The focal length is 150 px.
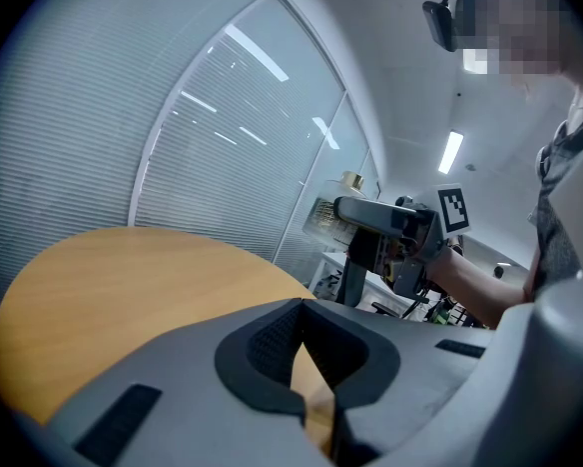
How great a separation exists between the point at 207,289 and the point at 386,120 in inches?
132.23

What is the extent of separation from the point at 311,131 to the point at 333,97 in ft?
1.494

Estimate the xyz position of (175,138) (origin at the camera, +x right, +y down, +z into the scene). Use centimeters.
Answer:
(-54.5, -42.9, 53.2)

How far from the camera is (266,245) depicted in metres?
1.283

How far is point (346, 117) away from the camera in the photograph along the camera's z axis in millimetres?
1285

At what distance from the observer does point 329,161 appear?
4.579 ft

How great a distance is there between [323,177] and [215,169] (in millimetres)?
1051

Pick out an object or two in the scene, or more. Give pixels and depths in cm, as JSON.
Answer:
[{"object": "container", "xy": [326, 218], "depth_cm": 16.9}]

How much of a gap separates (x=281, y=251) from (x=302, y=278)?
0.804 metres

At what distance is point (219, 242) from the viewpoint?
821 millimetres

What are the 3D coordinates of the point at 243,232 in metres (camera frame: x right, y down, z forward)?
(-0.346, -0.006, 1.058)

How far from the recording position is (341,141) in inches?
55.01

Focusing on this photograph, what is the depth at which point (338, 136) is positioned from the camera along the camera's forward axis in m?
1.324

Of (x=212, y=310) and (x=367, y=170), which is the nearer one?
(x=212, y=310)

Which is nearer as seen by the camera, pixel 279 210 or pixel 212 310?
pixel 212 310

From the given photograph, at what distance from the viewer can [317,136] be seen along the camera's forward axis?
1.141m

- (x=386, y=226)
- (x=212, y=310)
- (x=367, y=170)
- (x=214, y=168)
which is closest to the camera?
(x=386, y=226)

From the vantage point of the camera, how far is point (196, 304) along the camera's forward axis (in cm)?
36.5
